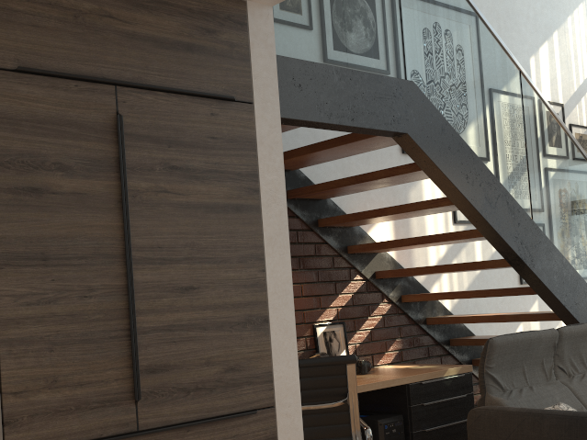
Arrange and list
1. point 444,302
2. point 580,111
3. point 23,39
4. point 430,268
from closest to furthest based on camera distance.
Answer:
point 23,39
point 430,268
point 444,302
point 580,111

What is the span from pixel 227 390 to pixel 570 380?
7.85ft

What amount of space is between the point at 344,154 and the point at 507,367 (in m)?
1.47

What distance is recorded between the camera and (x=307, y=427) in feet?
11.5

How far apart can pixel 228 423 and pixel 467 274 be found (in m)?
3.71

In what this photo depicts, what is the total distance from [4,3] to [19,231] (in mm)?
698

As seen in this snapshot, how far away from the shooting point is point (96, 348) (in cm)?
256

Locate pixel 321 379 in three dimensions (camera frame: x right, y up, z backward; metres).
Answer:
(0.12, -0.69, -3.47)

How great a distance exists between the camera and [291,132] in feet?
16.9

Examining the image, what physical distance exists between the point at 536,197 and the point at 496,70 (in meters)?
0.78

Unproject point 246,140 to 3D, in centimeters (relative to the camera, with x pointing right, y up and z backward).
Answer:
(-18, 30, -308)

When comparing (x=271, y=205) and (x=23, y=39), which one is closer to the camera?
(x=23, y=39)

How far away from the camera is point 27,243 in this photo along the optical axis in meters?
2.44

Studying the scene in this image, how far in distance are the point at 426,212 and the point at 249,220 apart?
1.95 meters

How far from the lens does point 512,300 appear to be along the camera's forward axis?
6585 mm

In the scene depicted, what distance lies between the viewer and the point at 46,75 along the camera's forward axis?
2.57 m

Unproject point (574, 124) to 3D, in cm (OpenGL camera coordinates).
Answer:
(255, 86, -754)

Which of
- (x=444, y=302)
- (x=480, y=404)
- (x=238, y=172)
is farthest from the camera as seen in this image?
(x=444, y=302)

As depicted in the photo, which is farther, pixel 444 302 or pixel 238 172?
pixel 444 302

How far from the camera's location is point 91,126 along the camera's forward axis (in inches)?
104

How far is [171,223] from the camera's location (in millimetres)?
2806

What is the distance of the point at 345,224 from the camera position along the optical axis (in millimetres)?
5161
